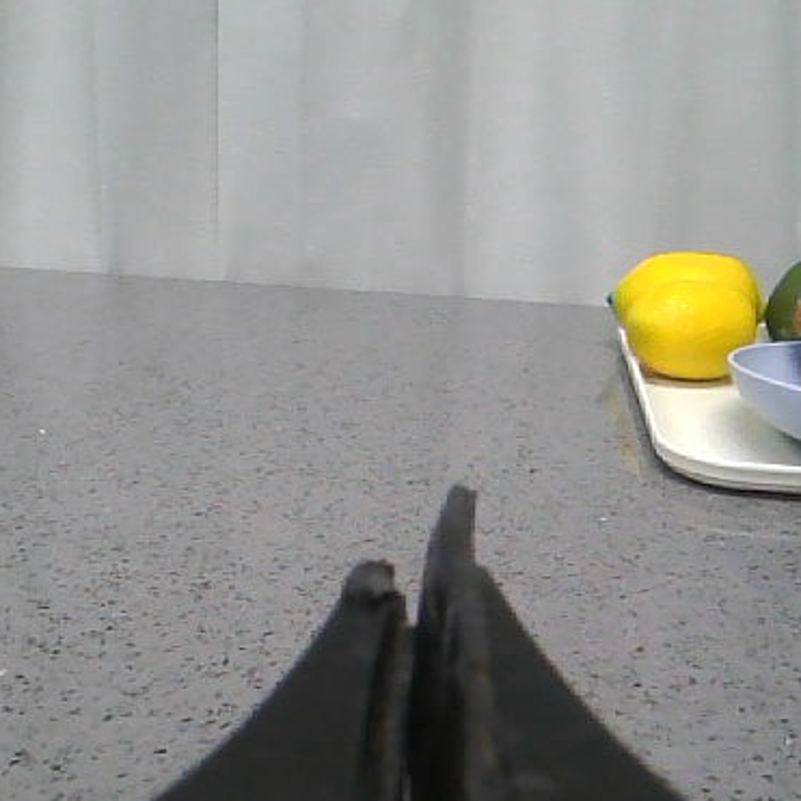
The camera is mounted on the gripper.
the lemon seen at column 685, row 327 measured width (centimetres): 6.9
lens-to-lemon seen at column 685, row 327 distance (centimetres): 57.3
